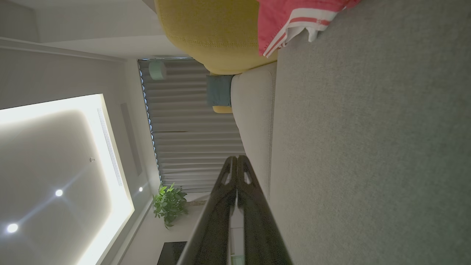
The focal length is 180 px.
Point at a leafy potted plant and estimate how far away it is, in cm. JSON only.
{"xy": [169, 202], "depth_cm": 351.1}
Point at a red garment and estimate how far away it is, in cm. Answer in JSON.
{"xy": [316, 17], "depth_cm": 15.2}
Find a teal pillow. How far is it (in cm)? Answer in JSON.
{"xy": [219, 100], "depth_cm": 279.3}
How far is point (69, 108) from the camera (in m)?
2.20
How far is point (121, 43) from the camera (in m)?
1.90
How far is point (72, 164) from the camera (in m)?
2.23
